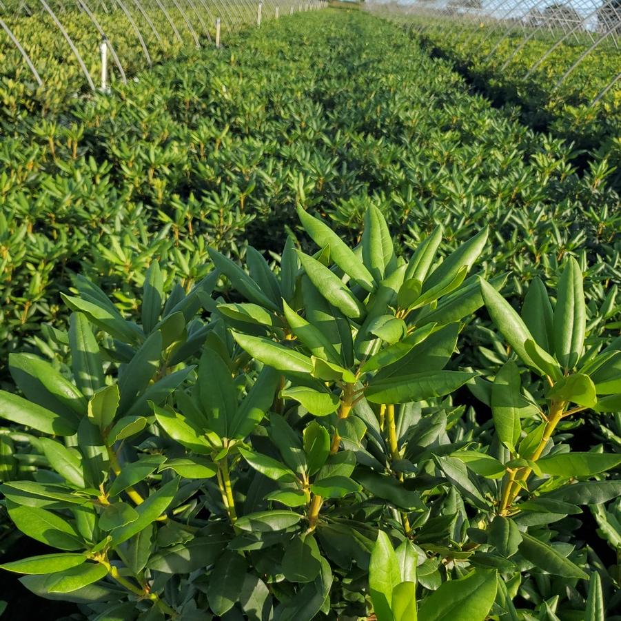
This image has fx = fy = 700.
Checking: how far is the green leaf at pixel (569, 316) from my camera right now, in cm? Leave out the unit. 73.7
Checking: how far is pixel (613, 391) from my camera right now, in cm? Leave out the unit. 67.6
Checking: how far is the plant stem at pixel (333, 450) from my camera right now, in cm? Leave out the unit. 78.3
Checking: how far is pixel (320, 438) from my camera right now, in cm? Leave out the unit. 73.6
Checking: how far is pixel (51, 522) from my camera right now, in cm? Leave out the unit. 69.9
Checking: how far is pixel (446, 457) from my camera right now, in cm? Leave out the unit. 78.3
